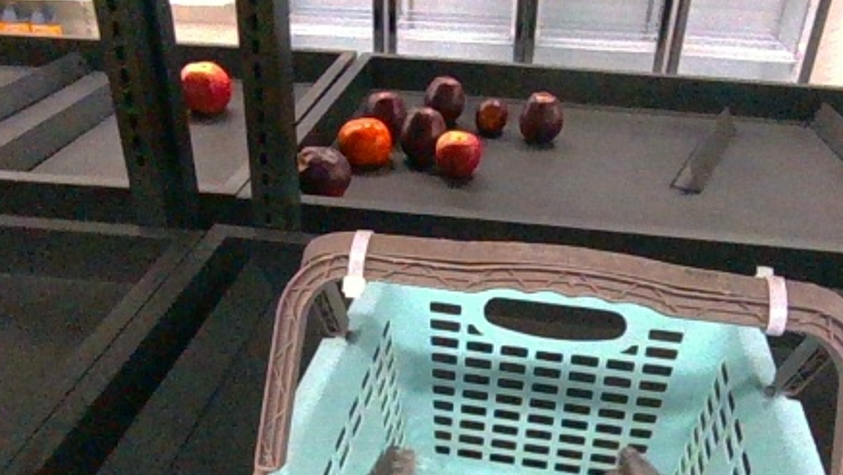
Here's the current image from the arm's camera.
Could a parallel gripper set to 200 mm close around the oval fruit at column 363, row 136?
Yes
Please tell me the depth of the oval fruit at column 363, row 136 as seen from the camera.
1229 mm
